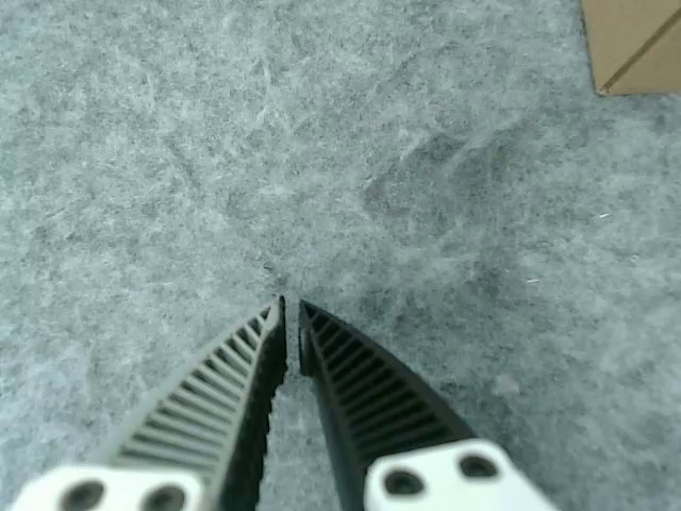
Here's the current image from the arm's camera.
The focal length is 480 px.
- 30 centimetres: is pixel (460, 326) farther than that from the camera? True or false?
- false
- I'd like the distance from the camera to pixel (517, 223). (in cm) Answer in a sentence.
- The picture puts pixel (517, 223) at a depth of 15.1 centimetres.
- Where along the depth axis is pixel (476, 136), counting from the camera? (in cm) Answer in a sentence.
- The z-distance from the camera to pixel (476, 136) is 15.7 centimetres.
- distance from pixel (277, 480) to pixel (517, 223)? (in cm) Answer in a sentence.
- The real-world distance between pixel (277, 480) and pixel (517, 223) is approximately 10.6 centimetres.
- Can you tell me whether pixel (93, 95) or pixel (277, 480) is closer to the camera? Answer in a sentence.
- Weighing pixel (93, 95) against pixel (277, 480) for camera distance, the nearer is pixel (277, 480).
- What distance separates pixel (377, 277) from the camera? (in cm) Answer in a sentence.
- The distance from the camera to pixel (377, 277) is 14.9 centimetres.
